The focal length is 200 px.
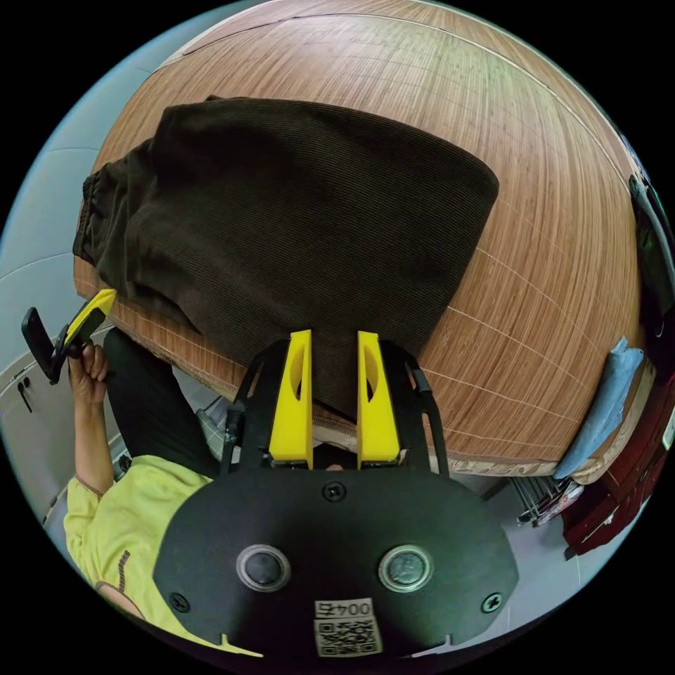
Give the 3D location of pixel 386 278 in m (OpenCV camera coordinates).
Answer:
(0.048, -0.061, 0.180)

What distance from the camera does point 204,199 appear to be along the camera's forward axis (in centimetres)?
16.8

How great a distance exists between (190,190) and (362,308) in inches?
10.61

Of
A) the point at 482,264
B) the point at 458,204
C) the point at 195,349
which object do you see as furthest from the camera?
the point at 195,349

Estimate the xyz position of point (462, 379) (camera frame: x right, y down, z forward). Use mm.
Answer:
(170, 51, 231)

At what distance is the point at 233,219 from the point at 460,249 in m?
0.236

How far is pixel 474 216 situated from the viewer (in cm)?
13.2

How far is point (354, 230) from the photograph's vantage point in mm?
166

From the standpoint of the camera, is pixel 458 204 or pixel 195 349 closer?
pixel 458 204

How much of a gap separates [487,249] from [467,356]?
0.136 metres

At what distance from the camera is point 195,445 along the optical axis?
0.447 meters

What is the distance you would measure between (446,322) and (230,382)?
314 mm

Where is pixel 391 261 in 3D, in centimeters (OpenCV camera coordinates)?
(5.2, -7.6, 17.2)

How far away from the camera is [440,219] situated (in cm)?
14.1

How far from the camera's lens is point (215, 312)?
0.197 metres

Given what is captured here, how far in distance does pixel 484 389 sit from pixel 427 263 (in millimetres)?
203

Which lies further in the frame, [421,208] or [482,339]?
[482,339]

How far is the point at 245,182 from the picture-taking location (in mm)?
156

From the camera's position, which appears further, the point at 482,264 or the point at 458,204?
the point at 482,264

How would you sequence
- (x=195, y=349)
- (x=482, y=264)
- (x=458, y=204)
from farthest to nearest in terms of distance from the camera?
1. (x=195, y=349)
2. (x=482, y=264)
3. (x=458, y=204)

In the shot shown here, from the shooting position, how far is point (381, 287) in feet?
0.606

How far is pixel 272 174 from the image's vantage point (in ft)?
0.492

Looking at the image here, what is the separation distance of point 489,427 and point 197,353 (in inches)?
19.28
